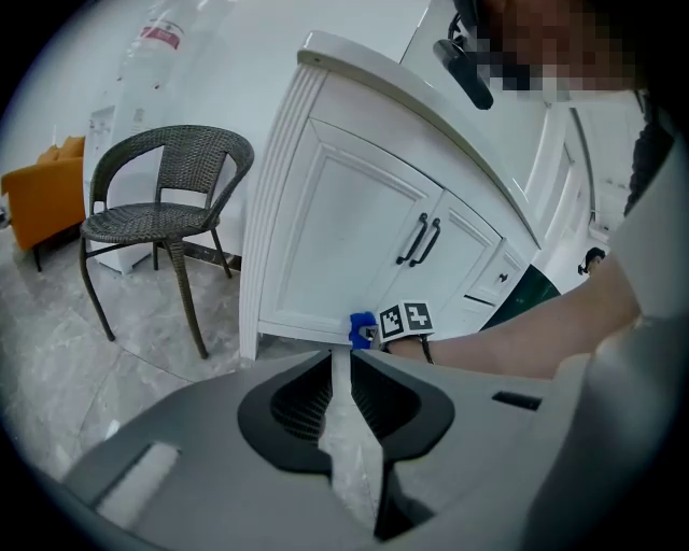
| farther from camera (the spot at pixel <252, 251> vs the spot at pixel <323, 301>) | The spot at pixel <323, 301> |
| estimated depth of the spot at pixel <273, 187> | 0.244 m |
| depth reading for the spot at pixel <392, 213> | 0.306 m |
